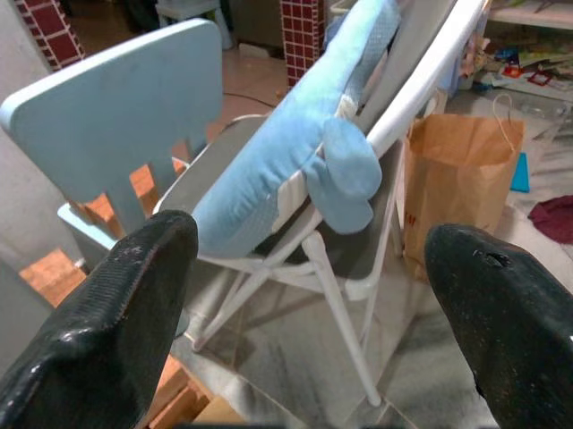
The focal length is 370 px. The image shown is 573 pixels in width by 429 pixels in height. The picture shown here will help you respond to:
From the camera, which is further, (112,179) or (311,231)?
(112,179)

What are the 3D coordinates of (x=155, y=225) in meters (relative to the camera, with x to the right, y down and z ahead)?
(-0.029, 0.003, 0.080)

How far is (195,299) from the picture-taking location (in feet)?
3.118

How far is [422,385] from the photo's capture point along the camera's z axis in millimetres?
760

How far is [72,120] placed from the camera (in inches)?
19.25

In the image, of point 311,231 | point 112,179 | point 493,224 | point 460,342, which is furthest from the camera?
point 493,224

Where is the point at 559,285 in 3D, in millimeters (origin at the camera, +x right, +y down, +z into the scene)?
(48, 13, 65)

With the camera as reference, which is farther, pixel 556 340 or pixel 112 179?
pixel 112 179

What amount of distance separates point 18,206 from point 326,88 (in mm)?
778

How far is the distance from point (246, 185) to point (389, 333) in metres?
0.646

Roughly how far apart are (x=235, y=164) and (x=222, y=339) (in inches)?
24.61

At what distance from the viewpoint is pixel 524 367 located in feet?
0.214

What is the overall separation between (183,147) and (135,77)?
176 mm

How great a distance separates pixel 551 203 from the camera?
1.058 meters

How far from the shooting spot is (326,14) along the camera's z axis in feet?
4.449

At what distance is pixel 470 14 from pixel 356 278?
1.103ft

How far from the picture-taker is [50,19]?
69.5 cm

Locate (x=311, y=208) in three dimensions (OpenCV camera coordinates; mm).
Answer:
(23, -5, 380)

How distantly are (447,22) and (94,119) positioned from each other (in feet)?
1.514

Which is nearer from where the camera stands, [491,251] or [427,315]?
[491,251]

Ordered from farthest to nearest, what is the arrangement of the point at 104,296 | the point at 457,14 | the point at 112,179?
the point at 112,179 > the point at 457,14 > the point at 104,296

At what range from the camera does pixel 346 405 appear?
748 mm

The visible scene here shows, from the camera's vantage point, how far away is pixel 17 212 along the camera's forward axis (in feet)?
2.626
